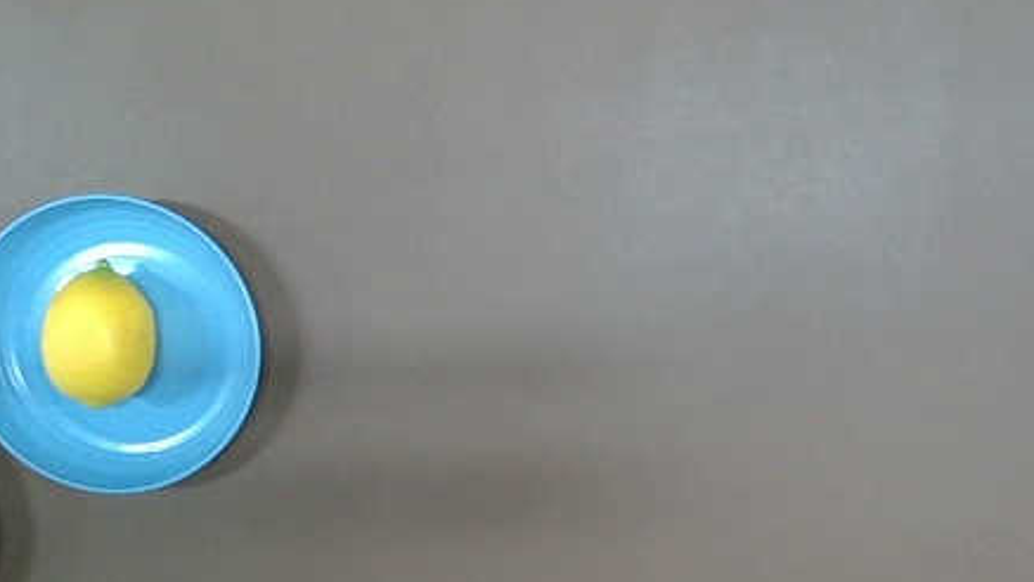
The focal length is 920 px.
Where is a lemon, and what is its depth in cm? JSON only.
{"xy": [100, 341], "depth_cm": 55.7}
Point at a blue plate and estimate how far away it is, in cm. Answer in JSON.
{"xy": [207, 382], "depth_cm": 61.1}
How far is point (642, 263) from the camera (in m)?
0.619
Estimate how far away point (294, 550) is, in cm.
63.4
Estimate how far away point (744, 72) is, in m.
0.608
